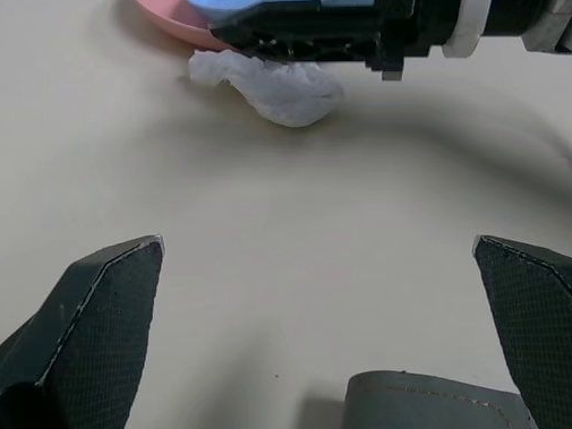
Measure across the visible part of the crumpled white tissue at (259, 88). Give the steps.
Actual size ≈ 10.3 cm
Endpoints: (189, 77), (340, 101)
Size in pixels = √((340 - 189)² + (101 - 77)²) = 153 px
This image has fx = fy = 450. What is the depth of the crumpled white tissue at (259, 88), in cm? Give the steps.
Depth = focal length × actual size / size in pixels = 450 × 10.3 / 153 = 30.3 cm
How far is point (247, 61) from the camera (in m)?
0.282
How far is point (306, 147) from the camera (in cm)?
26.4
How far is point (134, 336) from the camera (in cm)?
8.3
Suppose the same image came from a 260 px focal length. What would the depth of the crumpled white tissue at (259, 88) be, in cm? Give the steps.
Depth = focal length × actual size / size in pixels = 260 × 10.3 / 153 = 17.5 cm
